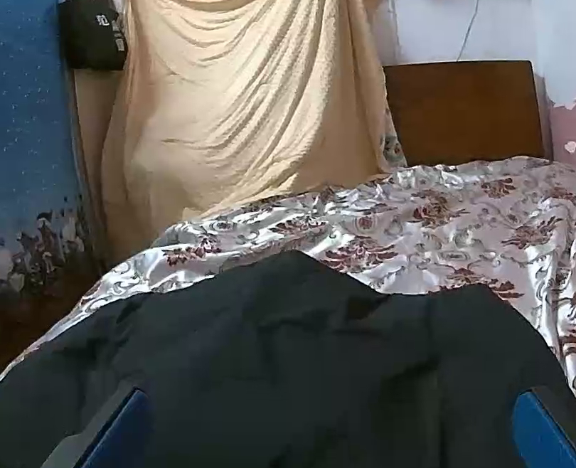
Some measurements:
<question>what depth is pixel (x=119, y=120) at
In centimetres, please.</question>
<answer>Around 167.2 centimetres</answer>
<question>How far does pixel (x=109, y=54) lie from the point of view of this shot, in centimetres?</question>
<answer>Around 159.1 centimetres</answer>
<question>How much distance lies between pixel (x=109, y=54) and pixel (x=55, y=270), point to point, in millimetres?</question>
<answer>Around 900 millimetres</answer>
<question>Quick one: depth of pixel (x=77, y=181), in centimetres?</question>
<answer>Around 154.3 centimetres</answer>
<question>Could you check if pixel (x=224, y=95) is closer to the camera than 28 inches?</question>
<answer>Nope</answer>
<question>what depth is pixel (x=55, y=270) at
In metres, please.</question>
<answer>Around 1.275 metres</answer>
